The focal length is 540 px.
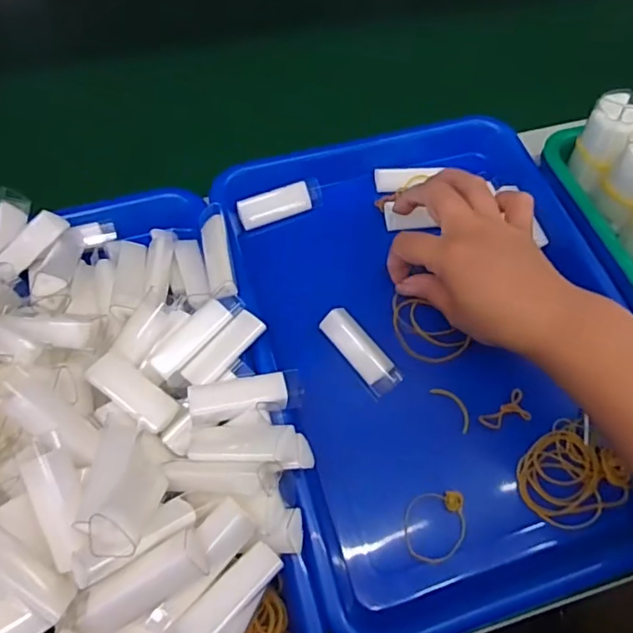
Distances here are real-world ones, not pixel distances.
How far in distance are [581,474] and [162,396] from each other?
0.854ft

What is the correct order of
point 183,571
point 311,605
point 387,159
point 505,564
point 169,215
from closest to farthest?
point 183,571, point 311,605, point 505,564, point 169,215, point 387,159

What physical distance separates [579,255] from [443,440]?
0.562ft

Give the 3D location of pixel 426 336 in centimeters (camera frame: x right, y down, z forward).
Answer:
(7.6, 1.4, 37.5)

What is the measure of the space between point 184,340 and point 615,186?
12.24 inches

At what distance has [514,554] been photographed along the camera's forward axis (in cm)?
31.3

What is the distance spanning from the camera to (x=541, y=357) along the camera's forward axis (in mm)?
307

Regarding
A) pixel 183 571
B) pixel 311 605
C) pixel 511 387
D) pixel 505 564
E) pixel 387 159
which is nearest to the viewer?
pixel 183 571

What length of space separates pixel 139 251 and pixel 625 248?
346 millimetres

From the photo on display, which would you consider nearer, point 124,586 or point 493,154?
point 124,586

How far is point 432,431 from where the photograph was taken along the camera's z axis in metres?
0.348

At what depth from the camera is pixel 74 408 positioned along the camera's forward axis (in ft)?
0.972

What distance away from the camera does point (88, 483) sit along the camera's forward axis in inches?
10.45

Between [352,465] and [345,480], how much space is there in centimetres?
1.1

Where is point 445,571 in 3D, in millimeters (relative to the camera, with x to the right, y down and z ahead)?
(73, 145, 308)

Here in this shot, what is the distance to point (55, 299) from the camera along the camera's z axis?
0.348 meters

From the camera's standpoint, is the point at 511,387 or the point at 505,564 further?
the point at 511,387

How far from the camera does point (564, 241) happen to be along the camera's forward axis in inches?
15.73

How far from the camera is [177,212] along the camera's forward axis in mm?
395

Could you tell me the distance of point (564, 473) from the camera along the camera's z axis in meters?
0.335

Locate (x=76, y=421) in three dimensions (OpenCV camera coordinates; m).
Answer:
(-0.129, 0.056, 0.291)

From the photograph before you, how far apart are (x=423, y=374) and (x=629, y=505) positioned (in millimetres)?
142

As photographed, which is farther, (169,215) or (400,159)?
(400,159)
